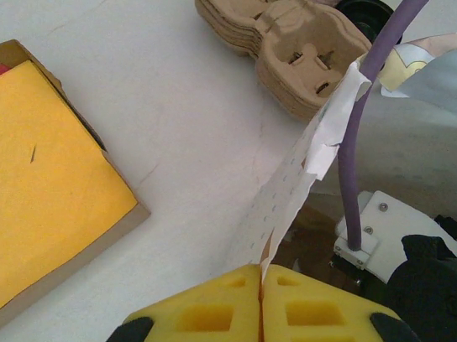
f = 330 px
If you cut the picture in two and binned the half with the brown pulp cup carrier, which half, right or left, did you bin? Answer: right
Suppose the brown pulp cup carrier gets nudged to the left in the picture; would it end up more centred? Answer: yes
Would the cardboard box located at x=9, y=54 sit on the right once the photo is rotated through 180 degrees? Answer: yes
